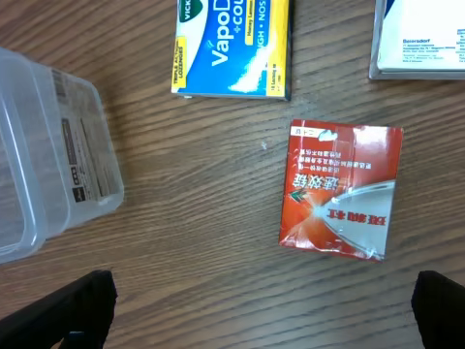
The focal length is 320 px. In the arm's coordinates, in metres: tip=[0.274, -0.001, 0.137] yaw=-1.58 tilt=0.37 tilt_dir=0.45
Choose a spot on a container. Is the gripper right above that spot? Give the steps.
Container: at (37, 180)
Going straight down, the gripper lands at: (290, 208)
Error right in the image: about -0.131 m
Error up in the image: about 0.022 m
Image right, in the arm's axes = (cos(yaw), sin(yaw)) = (cos(-1.58), sin(-1.58)) = (-0.009, -1.000)
Image up, in the arm's axes = (-sin(yaw), cos(yaw)) = (1.000, -0.009)
Move = error right * image right + error up * image up = -0.131 * (-0.009, -1.000) + 0.022 * (1.000, -0.009) = (0.023, 0.131) m
Target = tip + move = (0.274, -0.001) + (0.023, 0.131) = (0.297, 0.130) m
Length of the move = sqrt(0.023^2 + 0.131^2) = 0.133 m
Lined up (within 0.02 m)? 0.133 >= 0.02, so no
